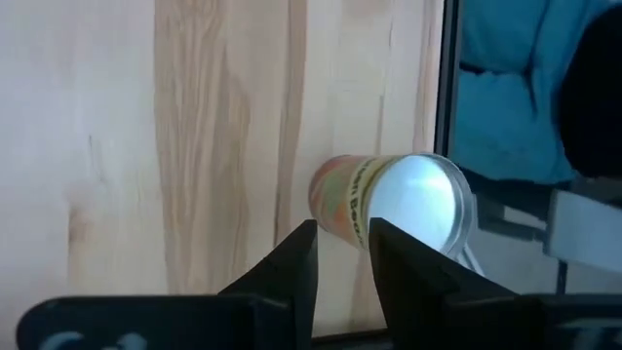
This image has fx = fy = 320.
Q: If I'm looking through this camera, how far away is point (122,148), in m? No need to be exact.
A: 0.21 metres
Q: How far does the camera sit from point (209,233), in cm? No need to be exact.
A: 23 centimetres
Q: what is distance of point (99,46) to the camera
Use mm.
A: 203 millimetres
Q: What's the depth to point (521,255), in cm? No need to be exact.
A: 122 centimetres
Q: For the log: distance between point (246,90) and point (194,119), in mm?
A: 43 millimetres
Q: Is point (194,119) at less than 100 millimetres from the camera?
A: nope
